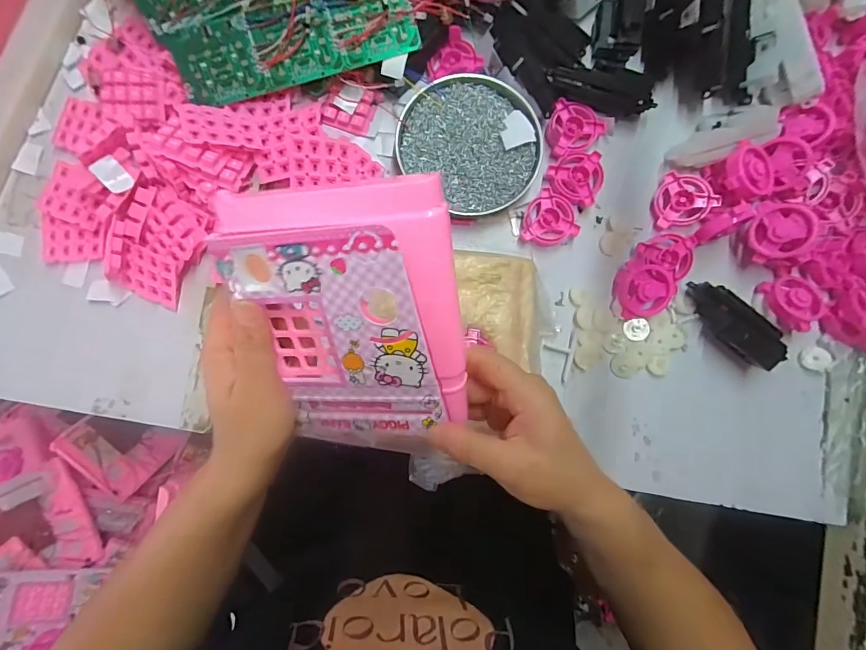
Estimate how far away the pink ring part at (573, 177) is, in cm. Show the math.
Edges: (543, 181), (603, 181)
Real size ≈ 6.0 cm
Size in the image = 603 - 543 = 60 px
Focal length ≈ 410 px
Distance from the camera = focal length × real size / size in the image = 410 × 6.0 / 60 = 41.0 cm
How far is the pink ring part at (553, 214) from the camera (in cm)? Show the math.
Edges: (520, 226), (580, 226)
Real size ≈ 5.9 cm
Size in the image = 580 - 520 = 60 px
Distance from the camera = focal length × real size / size in the image = 410 × 5.9 / 60 = 40.3 cm
